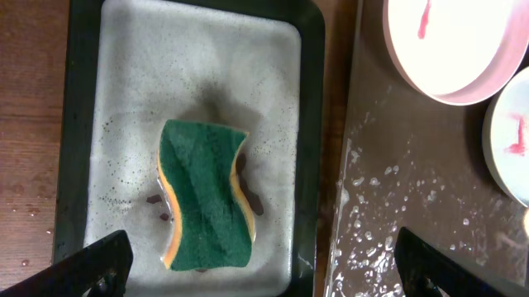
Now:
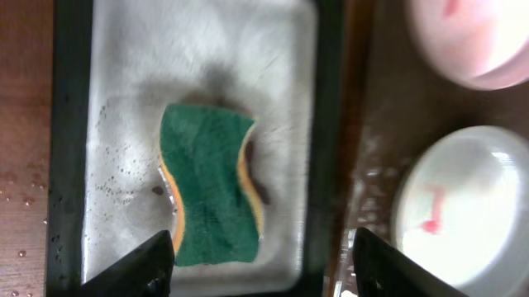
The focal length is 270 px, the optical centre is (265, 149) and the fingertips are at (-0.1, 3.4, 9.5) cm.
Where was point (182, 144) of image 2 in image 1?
[180, 157]
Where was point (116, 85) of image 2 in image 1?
[118, 103]
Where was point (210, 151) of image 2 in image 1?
[205, 163]
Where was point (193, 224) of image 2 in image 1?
[190, 231]
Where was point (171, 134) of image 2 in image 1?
[170, 147]
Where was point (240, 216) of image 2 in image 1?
[233, 223]
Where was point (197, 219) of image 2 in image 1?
[193, 226]
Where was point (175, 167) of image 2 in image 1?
[173, 178]
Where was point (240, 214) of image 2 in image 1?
[233, 220]
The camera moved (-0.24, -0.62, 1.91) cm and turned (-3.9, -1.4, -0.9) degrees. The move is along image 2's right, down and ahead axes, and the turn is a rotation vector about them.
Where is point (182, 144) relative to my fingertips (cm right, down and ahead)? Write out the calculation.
In image 1: (180, 157)
Lens distortion: small
With the camera's turn undone = (180, 157) rotated by (3.9, 1.4, 0.9) degrees = (187, 137)
Disparity in y = 137 − 144 = -7 px, too small to triangulate
Depth by eye ≈ 19.2 cm
Right of the camera = (x − centre x) × depth ÷ focal length = (182 − 265) × 19.2 ÷ 270 = -5.9 cm
Down from the camera = (y − centre y) × depth ÷ focal length = (144 − 149) × 19.2 ÷ 270 = -0.4 cm
From the fingertips = (right, down, depth) − fingertips = (-5.9, -0.4, 19.2) − (-0.1, 3.4, 9.5) = (-5.8, -3.8, 9.7) cm
Between the fingers? no
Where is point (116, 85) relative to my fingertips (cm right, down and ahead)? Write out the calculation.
In image 1: (118, 103)
Lens distortion: small
With the camera's turn undone = (118, 103) rotated by (3.9, 1.4, 0.9) degrees = (125, 82)
Disparity in x = 125 − 116 = 9 px, too small to triangulate
Depth by eye ≈ 20.1 cm
Right of the camera ≈ -11.3 cm
Down from the camera ≈ -4.8 cm
From the fingertips = (right, down, depth) − fingertips = (-11.3, -4.8, 20.1) − (-0.1, 3.4, 9.5) = (-11.2, -8.2, 10.6) cm
Between the fingers? no
